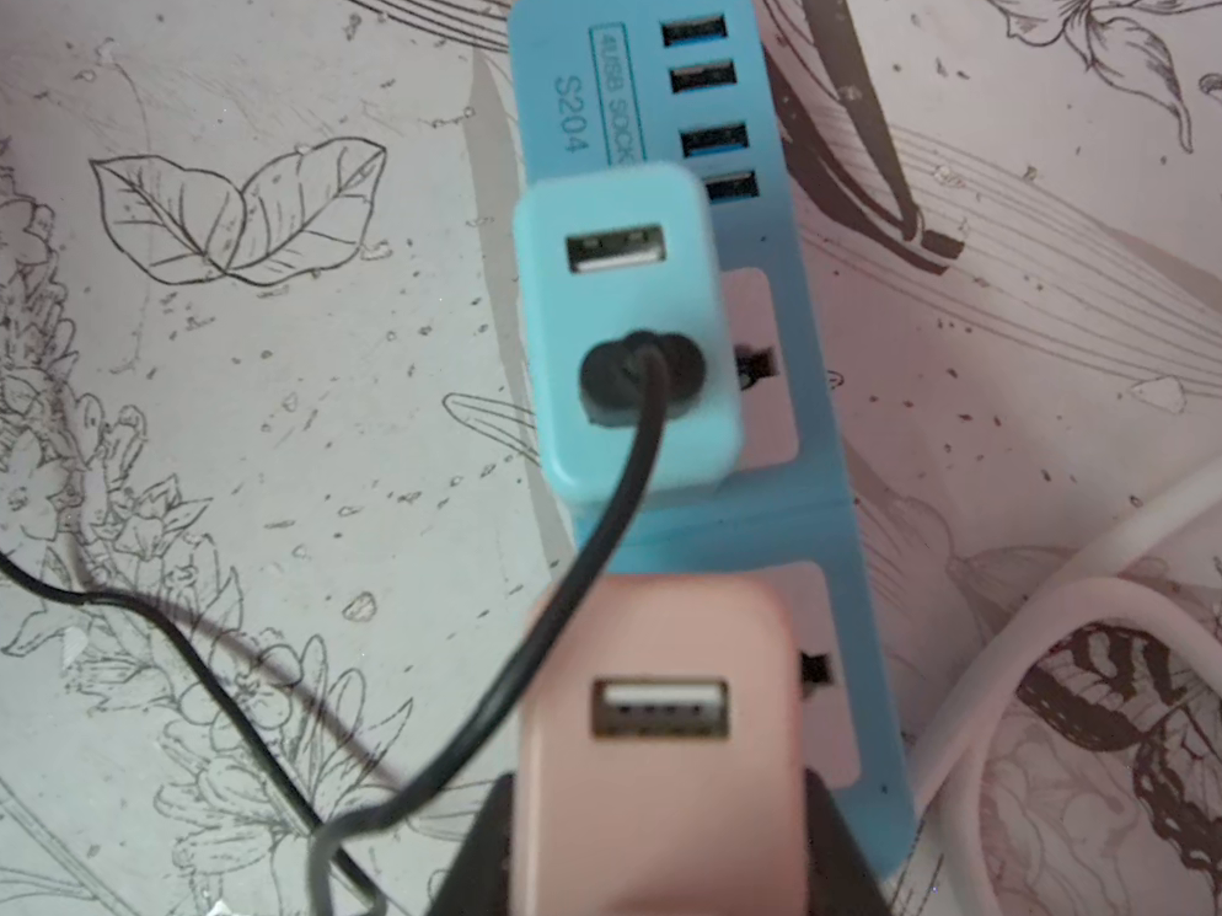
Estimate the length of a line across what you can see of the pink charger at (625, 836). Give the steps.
Real size ≈ 2.5 cm
Opposite edges: (511, 838), (805, 835)
Apparent size = √((805 − 511)² + (838 − 835)²) = 294 px
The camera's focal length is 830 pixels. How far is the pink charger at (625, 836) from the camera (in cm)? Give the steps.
Depth = focal length × real size ÷ apparent size = 830 × 2.5 ÷ 294 = 7.1 cm
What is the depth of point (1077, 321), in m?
0.181
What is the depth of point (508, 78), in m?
0.192
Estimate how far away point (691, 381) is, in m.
0.098
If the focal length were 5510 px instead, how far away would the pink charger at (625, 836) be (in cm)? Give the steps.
Depth = focal length × real size ÷ apparent size = 5510 × 2.5 ÷ 294 = 46.9 cm
